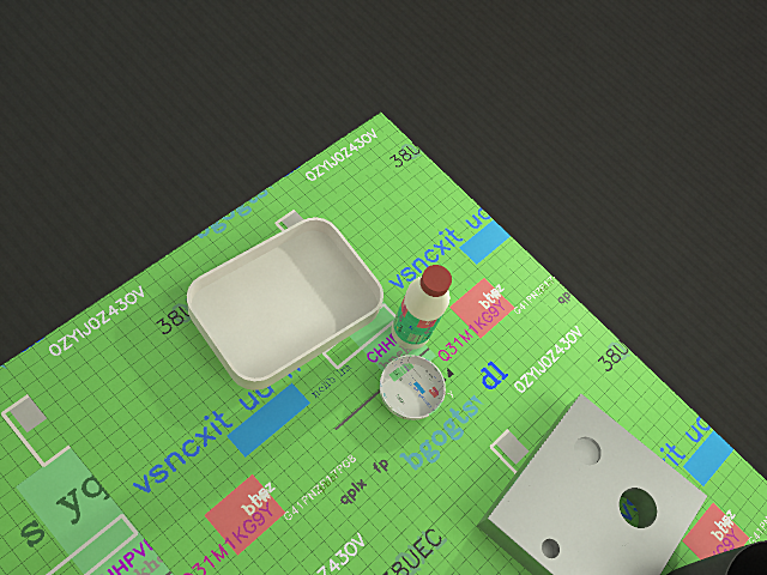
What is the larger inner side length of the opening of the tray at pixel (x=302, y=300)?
19 cm
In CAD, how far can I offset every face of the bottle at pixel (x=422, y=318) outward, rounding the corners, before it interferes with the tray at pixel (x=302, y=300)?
2 cm
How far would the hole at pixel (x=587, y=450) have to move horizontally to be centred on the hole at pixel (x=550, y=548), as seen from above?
11 cm
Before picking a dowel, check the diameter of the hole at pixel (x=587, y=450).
3 cm
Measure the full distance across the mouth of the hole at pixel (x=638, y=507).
4 cm
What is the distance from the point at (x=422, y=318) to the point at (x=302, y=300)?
15 cm
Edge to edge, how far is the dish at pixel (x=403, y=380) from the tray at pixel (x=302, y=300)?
5 cm
